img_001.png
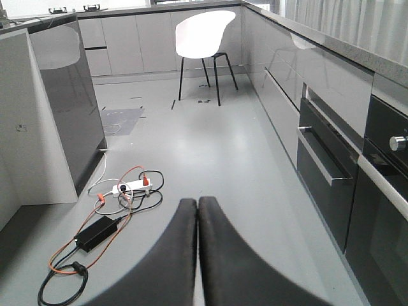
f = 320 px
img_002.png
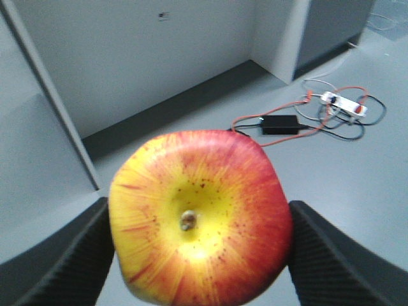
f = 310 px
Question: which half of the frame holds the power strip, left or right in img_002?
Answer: right

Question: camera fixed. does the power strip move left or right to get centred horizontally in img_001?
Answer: right

